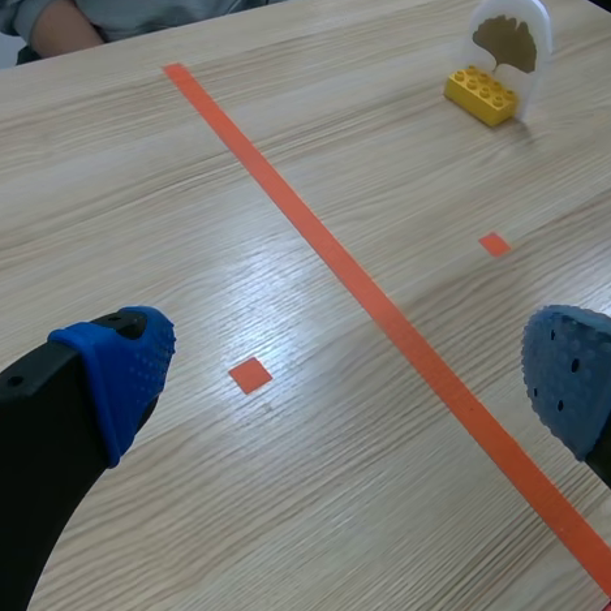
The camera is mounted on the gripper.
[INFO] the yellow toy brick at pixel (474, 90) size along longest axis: 7 cm
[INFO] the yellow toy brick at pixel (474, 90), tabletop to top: 2 cm
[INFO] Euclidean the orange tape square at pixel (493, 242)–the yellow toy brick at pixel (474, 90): 18 cm
